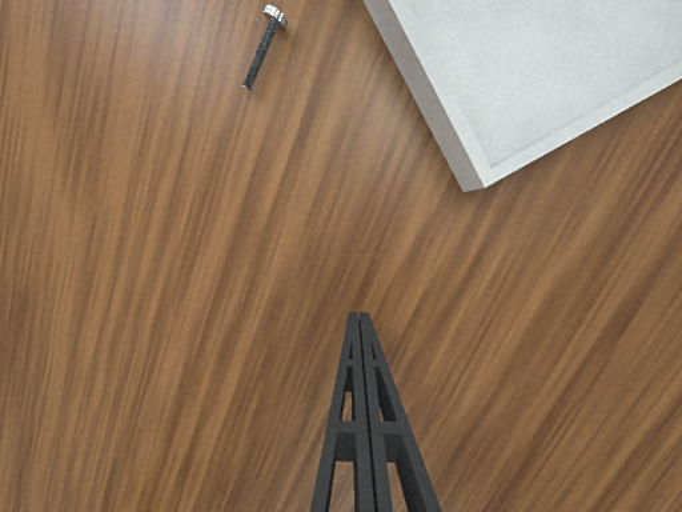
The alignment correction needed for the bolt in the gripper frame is 3.7 cm to the left and 11.8 cm up.
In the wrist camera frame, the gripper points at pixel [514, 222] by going up.
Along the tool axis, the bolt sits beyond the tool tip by 4.0 cm.
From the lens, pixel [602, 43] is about 10.0 cm away.
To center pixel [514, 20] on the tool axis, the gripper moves 5.9 cm to the right and 12.0 cm up.
